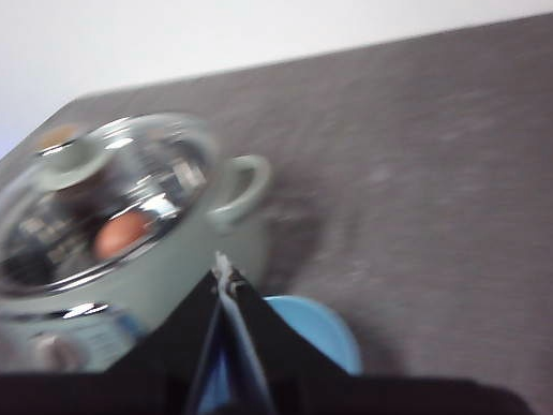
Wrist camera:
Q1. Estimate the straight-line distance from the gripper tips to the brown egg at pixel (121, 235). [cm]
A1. My estimate: 32.9 centimetres.

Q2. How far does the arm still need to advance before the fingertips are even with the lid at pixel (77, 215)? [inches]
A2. Roughly 13.9 inches.

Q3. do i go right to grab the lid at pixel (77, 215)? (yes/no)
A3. No

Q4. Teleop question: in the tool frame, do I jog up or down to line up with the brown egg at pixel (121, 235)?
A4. It's down in the gripper's frame.

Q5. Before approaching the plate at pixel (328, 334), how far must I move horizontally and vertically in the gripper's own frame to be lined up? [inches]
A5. It's 2.9 inches to the right and 5.7 inches down in the gripper's frame.

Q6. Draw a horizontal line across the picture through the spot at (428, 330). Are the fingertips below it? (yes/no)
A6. No.

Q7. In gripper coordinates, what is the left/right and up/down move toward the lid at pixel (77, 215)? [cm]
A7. The sideways and vertical offset from the gripper's axis to the lid at pixel (77, 215) is 15.4 centimetres to the left and 14.1 centimetres down.

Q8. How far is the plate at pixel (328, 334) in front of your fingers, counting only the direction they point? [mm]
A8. 161 millimetres ahead.

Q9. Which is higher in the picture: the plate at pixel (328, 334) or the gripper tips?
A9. In the picture, the gripper tips appear higher than the plate at pixel (328, 334).

